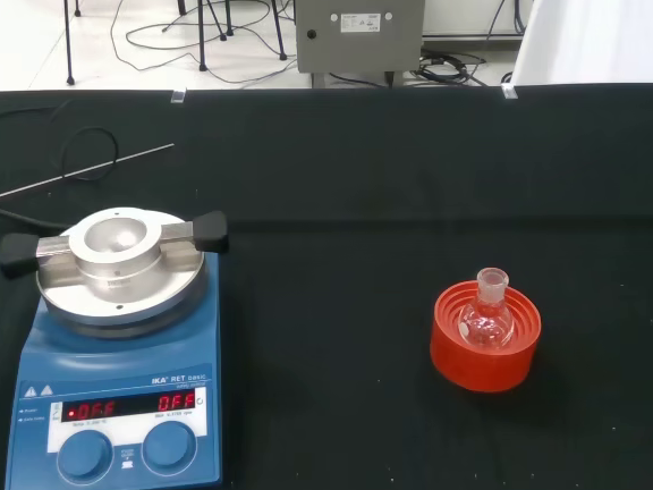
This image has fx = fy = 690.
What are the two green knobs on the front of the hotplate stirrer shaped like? They're round, but blue, not green.
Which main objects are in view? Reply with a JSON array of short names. ["hotplate stirrer", "metal heating block", "glass flask", "round flask holder", "thin metal rod", "cables", "grey box"]
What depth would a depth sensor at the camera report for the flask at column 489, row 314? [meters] 0.613 metres.
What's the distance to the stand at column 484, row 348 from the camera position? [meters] 0.611 metres.
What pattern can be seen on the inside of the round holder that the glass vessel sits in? It has concentric stepped rings.
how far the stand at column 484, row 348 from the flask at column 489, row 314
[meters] 0.030 metres.
